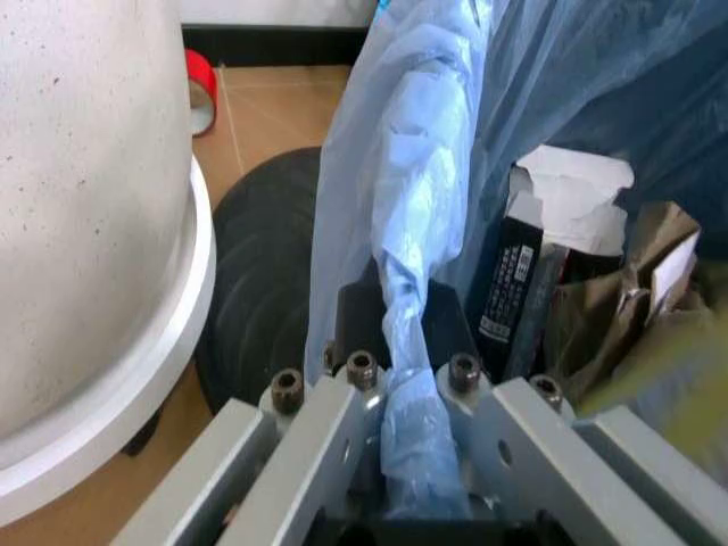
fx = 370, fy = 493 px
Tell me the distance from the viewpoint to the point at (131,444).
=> 0.368 m
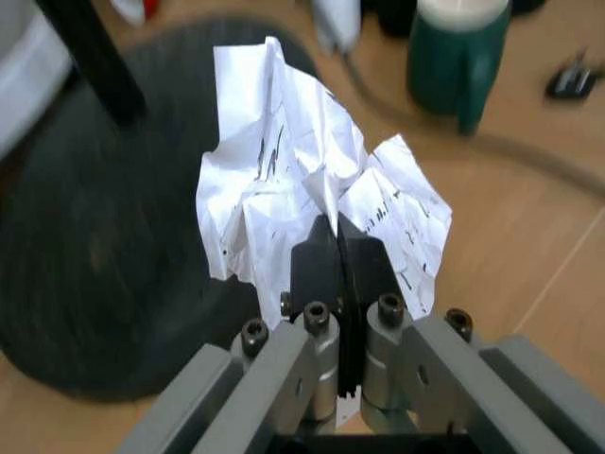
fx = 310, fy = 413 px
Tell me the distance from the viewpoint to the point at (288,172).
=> 0.158 m
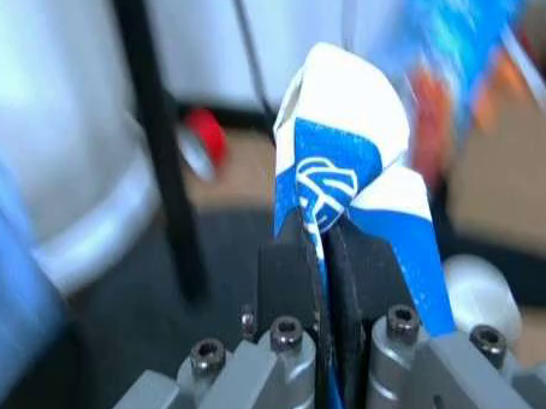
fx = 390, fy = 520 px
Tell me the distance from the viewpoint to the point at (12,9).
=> 0.439 m
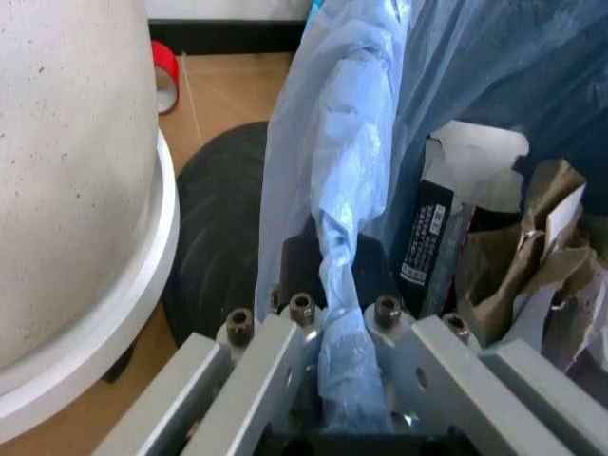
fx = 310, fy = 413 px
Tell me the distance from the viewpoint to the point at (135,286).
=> 0.330 m
